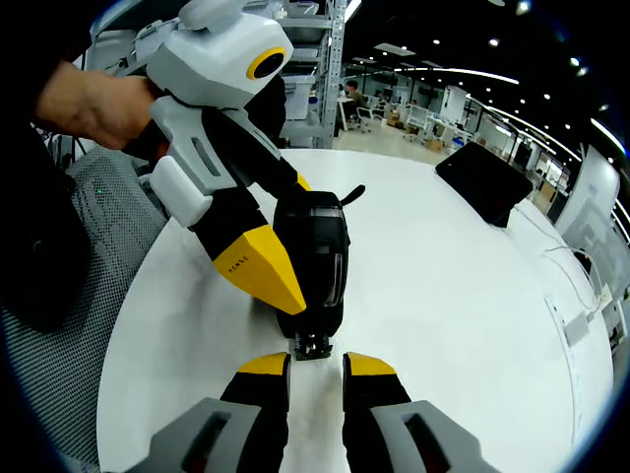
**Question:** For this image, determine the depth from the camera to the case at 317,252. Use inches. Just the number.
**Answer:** 4.2

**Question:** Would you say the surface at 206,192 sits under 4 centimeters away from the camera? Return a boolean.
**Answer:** False

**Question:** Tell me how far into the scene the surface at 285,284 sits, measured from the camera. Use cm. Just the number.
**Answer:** 9.3

